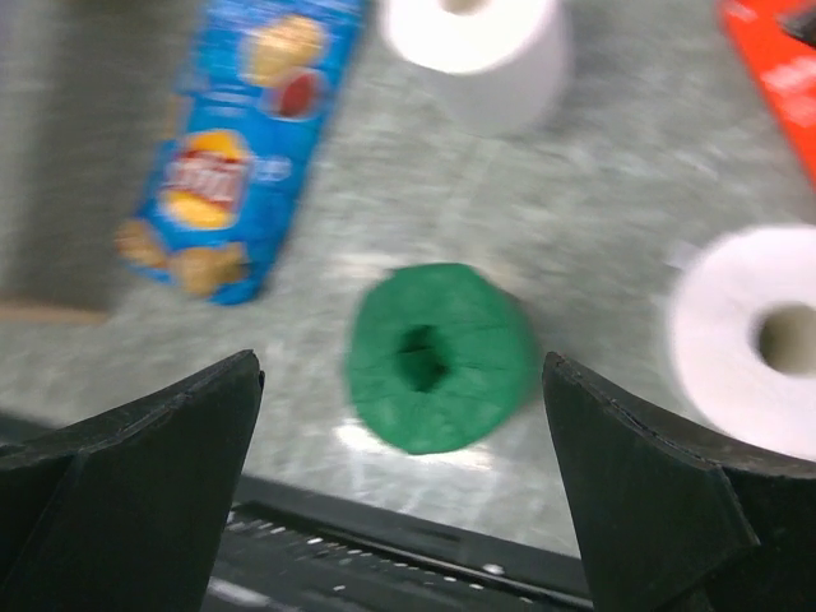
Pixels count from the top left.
A horizontal line sweeps up the photo from the bottom edge. Which of the white paper towel roll at pixel column 494, row 58 or the green roll at pixel column 443, row 353 does it touch first?
Answer:
The green roll.
If each object's y is its pixel distance from the top edge of the image, which is nearer zero, the green roll at pixel column 443, row 353 or the white paper towel roll at pixel column 494, row 58?
Answer:
The white paper towel roll.
